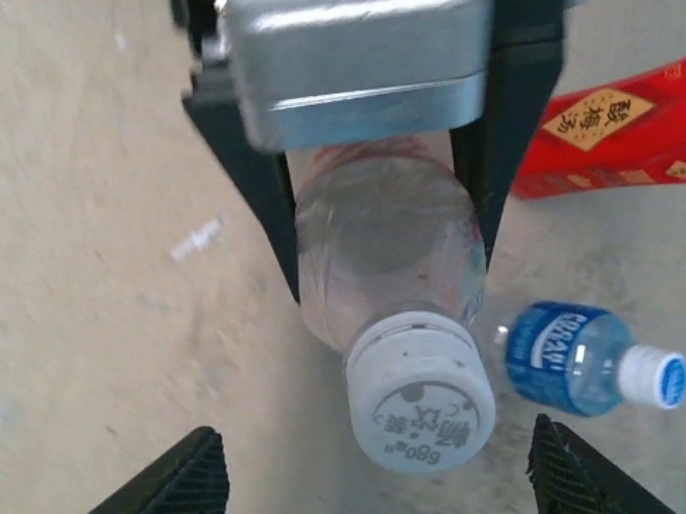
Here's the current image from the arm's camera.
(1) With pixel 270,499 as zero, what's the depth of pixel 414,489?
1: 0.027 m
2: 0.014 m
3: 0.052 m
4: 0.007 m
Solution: 3
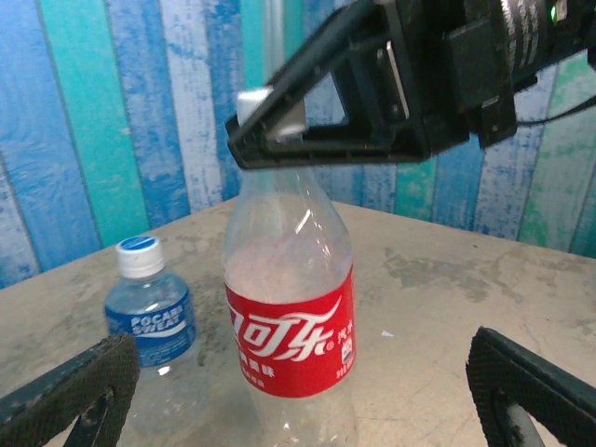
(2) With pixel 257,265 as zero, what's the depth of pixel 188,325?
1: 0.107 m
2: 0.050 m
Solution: 1
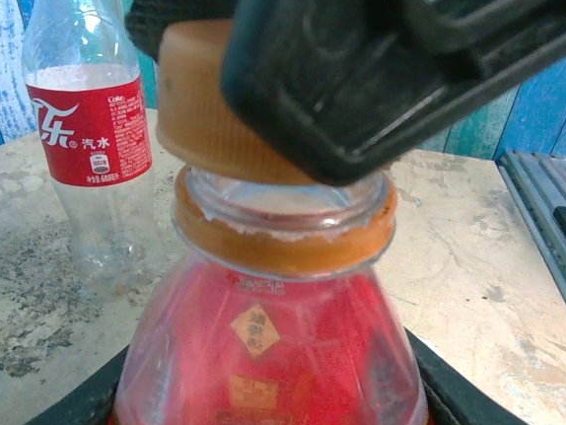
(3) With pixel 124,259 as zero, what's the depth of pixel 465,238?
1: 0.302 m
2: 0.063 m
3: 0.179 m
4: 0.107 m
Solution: 4
